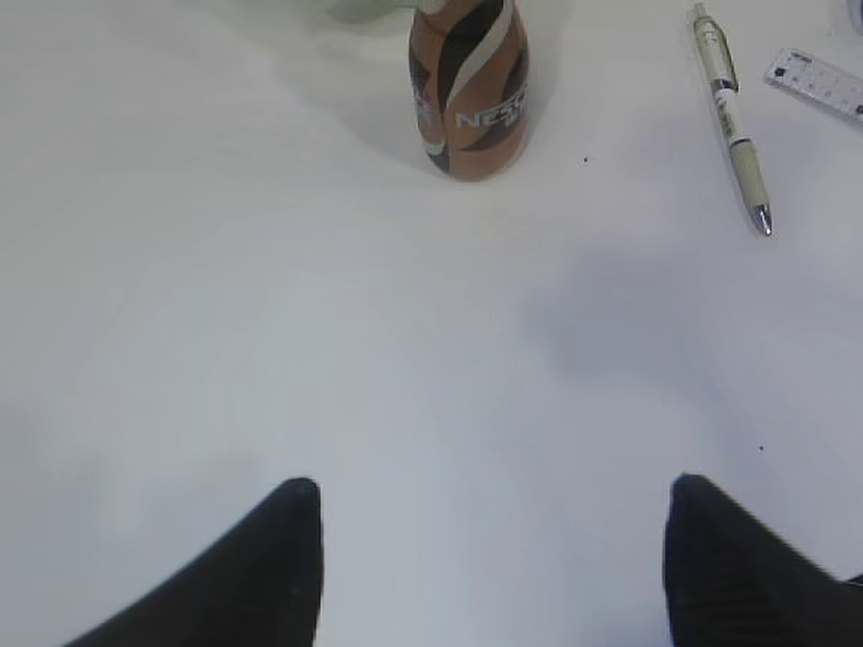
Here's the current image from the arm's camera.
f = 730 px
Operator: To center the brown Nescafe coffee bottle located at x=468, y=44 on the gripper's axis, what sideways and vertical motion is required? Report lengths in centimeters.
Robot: The gripper should go 0.9cm to the left and 7.5cm up.
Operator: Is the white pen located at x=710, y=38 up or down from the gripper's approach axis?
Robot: For pointing at the white pen located at x=710, y=38, the required vertical shift in the end effector's frame is up.
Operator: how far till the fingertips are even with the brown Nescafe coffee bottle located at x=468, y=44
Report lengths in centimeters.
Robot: Around 22.5cm to go.
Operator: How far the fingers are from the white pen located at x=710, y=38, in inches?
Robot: Estimated at 15.4in.
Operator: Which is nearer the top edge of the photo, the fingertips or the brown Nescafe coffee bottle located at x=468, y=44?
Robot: The brown Nescafe coffee bottle located at x=468, y=44 is closer to the top edge than the fingertips.
